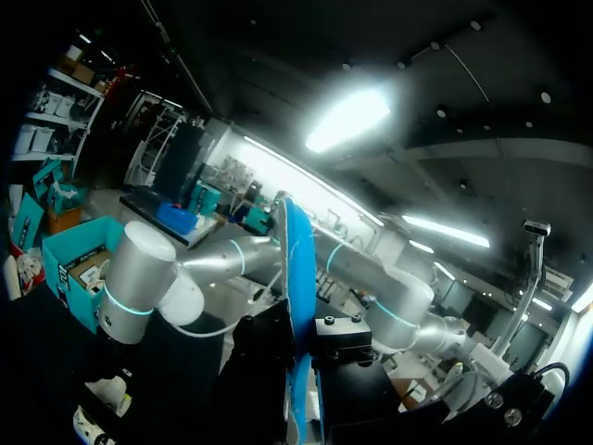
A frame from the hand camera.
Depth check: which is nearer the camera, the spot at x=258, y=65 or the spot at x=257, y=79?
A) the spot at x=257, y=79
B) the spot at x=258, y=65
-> B)
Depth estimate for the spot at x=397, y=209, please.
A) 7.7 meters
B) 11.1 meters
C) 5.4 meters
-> C)
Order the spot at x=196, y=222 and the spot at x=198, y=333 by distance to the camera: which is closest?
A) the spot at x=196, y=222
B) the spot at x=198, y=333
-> B)
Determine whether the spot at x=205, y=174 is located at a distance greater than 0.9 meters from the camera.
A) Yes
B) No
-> A)
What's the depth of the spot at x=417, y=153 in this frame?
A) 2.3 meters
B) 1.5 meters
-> A)
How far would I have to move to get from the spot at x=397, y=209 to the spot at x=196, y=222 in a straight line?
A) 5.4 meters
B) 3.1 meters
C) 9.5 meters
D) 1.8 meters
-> A)
